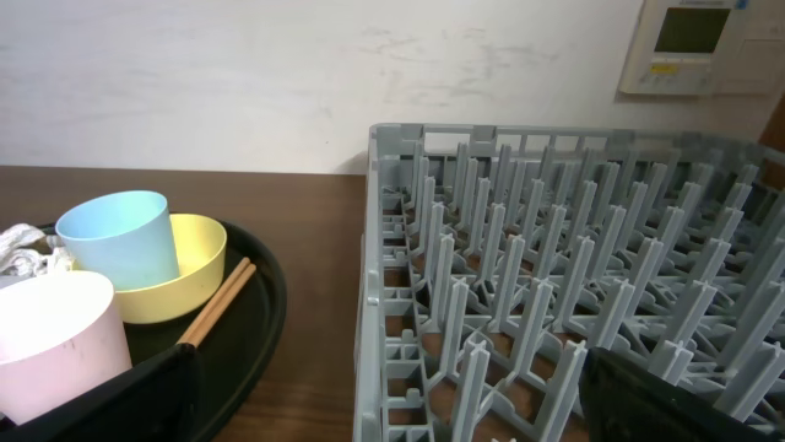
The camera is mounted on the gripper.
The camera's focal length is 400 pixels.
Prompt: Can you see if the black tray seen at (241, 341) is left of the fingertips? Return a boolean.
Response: true

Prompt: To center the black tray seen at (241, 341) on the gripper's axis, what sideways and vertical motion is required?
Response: left 11.7 centimetres / down 14.5 centimetres

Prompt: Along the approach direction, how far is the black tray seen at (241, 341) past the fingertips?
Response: 17.1 centimetres

